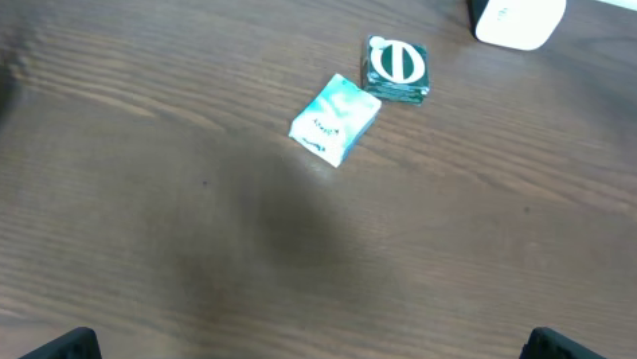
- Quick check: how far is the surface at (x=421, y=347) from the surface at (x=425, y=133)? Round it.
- 20 cm.
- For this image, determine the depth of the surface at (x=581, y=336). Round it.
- 36 cm.
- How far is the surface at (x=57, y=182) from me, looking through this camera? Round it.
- 33 cm.
